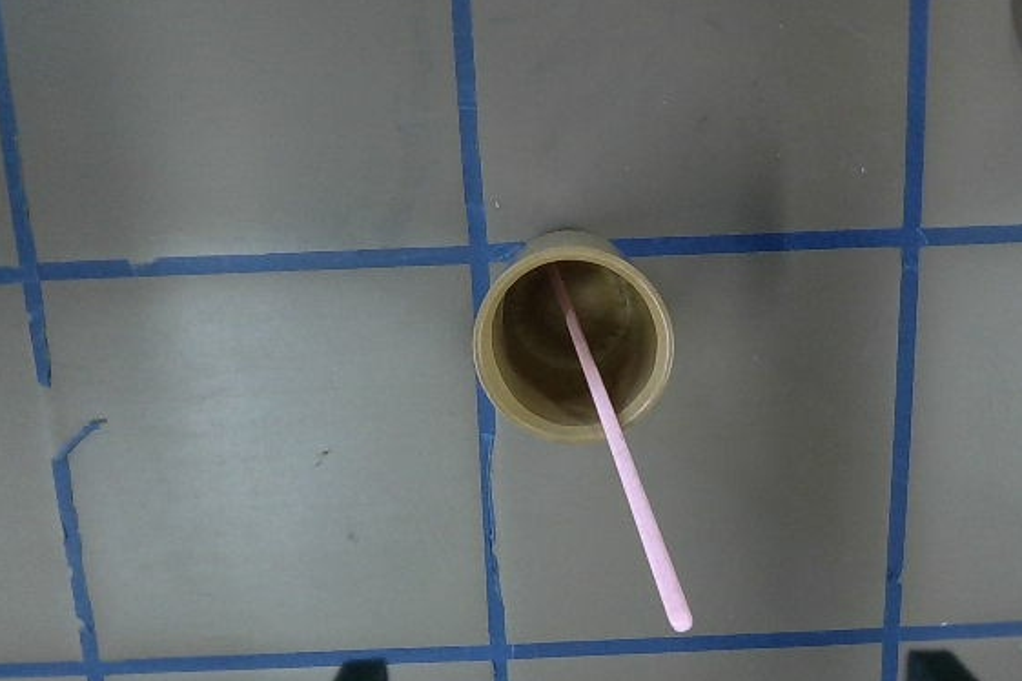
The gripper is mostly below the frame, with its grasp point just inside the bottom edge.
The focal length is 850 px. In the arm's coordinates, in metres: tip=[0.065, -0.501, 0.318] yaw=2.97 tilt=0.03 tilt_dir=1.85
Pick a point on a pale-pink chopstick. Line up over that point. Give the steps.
Pale-pink chopstick: at (662, 569)
Going straight down, the gripper lands at: (601, 436)
Error right in the image: about 0.015 m
Error up in the image: about -0.023 m
Image right, in the arm's axes = (cos(yaw), sin(yaw)) = (cos(2.97), sin(2.97)) = (-0.985, 0.171)
Image up, in the arm's axes = (-sin(yaw), cos(yaw)) = (-0.171, -0.985)
Move = error right * image right + error up * image up = 0.015 * (-0.985, 0.171) + (-0.023) * (-0.171, -0.985) = (-0.011, 0.025) m
New position = tip + move = (0.065, -0.501) + (-0.011, 0.025) = (0.054, -0.476) m
Distance to move = sqrt((-0.011)^2 + 0.025^2) = 0.027 m
Lined up to begin with (within 0.02 m)? 0.027 >= 0.02, so no
